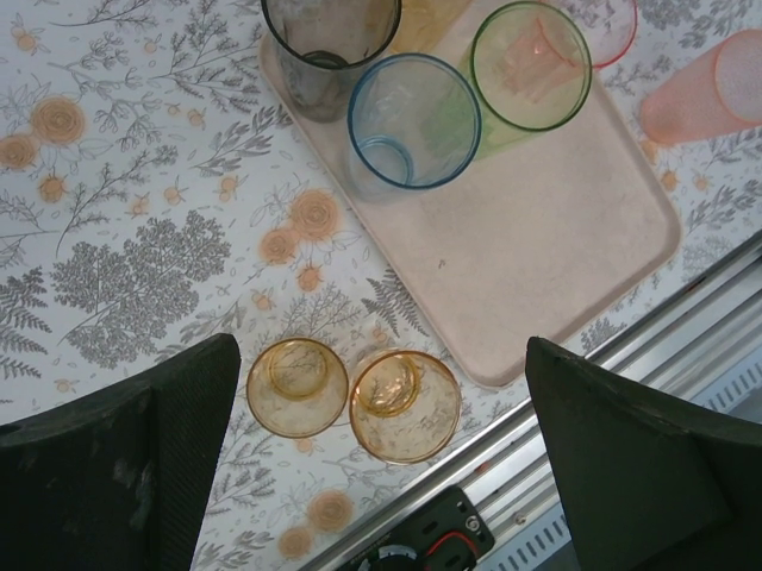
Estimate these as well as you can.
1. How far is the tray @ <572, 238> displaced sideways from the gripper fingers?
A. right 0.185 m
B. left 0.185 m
A. right 0.185 m
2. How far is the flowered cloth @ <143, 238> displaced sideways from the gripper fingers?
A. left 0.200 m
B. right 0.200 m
A. left 0.200 m
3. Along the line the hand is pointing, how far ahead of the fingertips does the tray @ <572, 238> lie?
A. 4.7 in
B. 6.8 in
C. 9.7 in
C. 9.7 in
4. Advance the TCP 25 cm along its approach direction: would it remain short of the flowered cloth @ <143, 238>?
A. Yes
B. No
B. No
